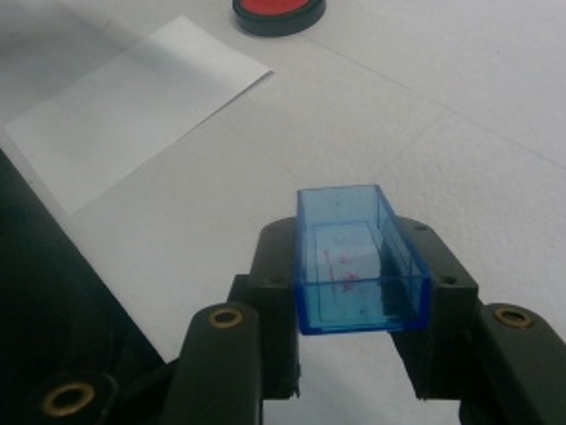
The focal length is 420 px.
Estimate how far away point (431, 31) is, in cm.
27.7
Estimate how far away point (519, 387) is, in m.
0.055
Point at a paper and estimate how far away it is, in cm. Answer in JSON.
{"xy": [86, 138], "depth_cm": 26.1}
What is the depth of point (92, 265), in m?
0.210
